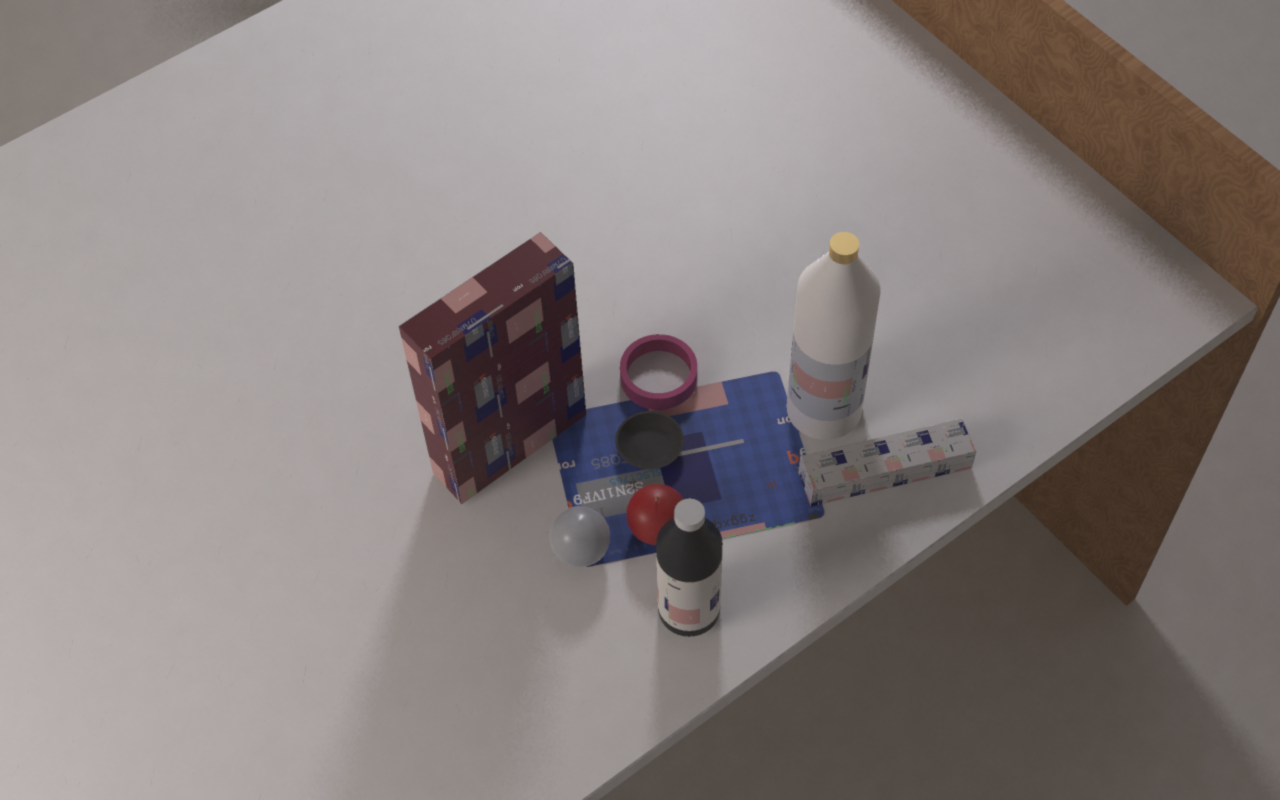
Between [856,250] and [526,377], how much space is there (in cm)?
38.4

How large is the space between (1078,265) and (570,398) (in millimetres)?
659

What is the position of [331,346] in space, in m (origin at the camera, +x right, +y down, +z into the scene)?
(-0.372, -0.065, 2.126)

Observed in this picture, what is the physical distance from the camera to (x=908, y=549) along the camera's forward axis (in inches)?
77.15

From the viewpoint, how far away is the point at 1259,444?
9.665 feet

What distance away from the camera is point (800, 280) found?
1.869 metres

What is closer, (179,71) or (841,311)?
(841,311)

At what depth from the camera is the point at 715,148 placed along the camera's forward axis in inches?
89.90

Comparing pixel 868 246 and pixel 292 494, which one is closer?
pixel 292 494

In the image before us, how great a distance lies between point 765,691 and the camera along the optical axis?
2.723m

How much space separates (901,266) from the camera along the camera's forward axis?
7.131ft

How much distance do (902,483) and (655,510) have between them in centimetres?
29.3

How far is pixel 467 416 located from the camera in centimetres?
187.9

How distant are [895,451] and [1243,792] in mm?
1026

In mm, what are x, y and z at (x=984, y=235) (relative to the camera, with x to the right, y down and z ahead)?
(429, -205, 2197)

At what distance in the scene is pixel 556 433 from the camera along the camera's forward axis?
204.3cm

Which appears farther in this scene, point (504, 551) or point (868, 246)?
point (868, 246)
